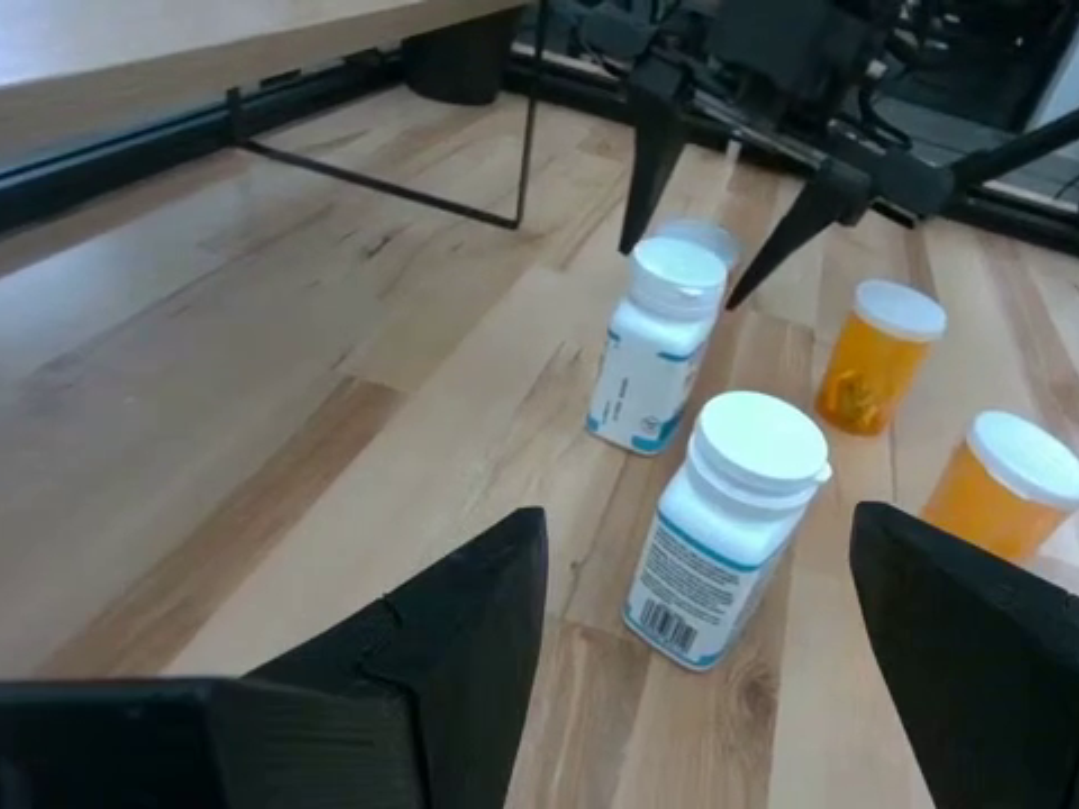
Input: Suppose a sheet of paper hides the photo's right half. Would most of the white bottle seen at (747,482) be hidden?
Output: yes
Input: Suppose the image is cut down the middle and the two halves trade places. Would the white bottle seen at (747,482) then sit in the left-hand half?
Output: yes
